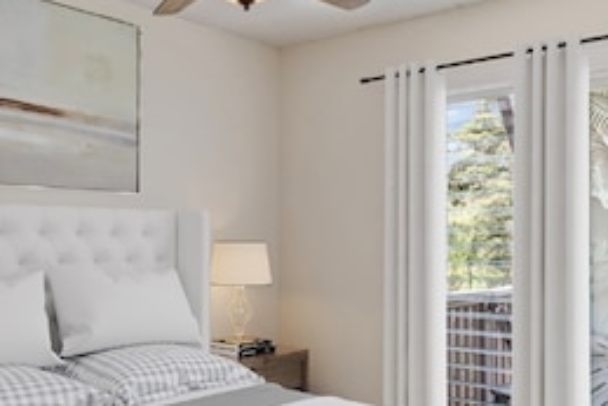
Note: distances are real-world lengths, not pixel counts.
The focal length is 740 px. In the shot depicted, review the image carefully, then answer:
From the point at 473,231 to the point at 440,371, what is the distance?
0.78 m

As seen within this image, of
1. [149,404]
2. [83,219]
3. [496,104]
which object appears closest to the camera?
[149,404]

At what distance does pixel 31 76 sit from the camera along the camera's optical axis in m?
3.34

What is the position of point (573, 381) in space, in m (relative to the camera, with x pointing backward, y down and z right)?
(-3.51, 0.83, 1.23)

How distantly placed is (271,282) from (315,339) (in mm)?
509

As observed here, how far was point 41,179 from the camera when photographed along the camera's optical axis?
3.35 m

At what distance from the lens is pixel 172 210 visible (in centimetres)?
395

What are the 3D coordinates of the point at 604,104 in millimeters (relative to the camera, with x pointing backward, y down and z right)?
(-3735, -471, 1435)

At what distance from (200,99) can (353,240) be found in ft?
3.93

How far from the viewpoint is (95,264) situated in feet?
11.3

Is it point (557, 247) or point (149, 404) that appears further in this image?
point (557, 247)

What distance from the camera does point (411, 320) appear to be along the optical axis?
13.2 feet

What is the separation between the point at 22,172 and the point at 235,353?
4.78ft

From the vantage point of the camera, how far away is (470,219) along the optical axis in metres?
4.12

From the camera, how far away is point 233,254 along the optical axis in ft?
13.2

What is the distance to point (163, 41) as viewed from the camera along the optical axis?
13.1 ft

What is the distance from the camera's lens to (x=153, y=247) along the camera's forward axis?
3732mm

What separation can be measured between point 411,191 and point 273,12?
47.9 inches

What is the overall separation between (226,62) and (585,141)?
201 centimetres

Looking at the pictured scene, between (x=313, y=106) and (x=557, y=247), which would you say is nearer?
(x=557, y=247)

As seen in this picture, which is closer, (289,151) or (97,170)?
(97,170)

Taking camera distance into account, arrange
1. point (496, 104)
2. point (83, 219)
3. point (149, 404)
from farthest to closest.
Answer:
1. point (496, 104)
2. point (83, 219)
3. point (149, 404)

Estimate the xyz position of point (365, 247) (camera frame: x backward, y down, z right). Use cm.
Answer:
(-431, 26, 34)
